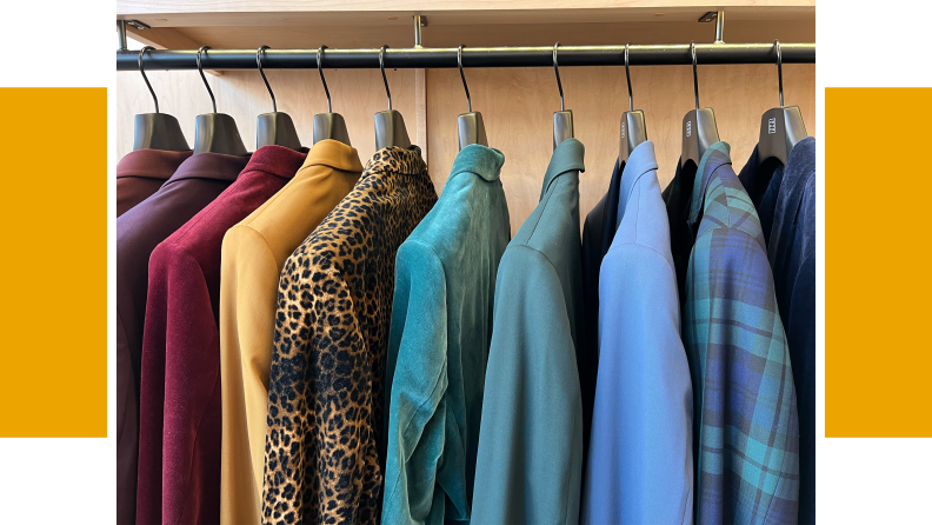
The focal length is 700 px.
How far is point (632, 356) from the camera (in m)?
0.693
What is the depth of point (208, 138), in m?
0.965
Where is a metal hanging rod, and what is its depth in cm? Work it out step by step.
Pixel: (470, 57)
Edge pixels: (117, 61), (813, 52)
Apparent size = sqrt((813 - 117)^2 + (61 - 52)^2) = 696 px
Real size ≈ 98.0 cm
Distance from the camera = focal length * real size / apparent size = 700 * 98.0 / 696 = 98.6 cm
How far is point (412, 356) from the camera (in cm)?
71.1
